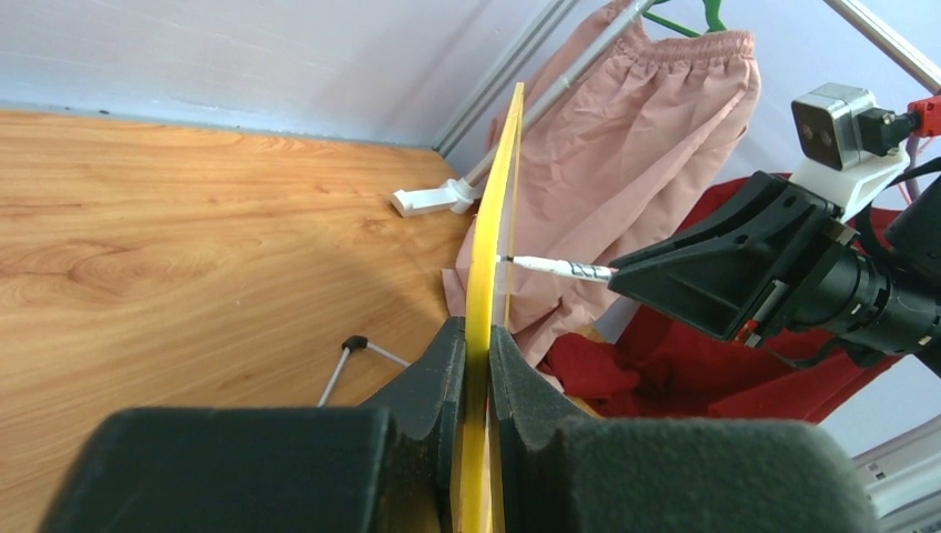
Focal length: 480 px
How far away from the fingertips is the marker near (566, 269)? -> 6.7in
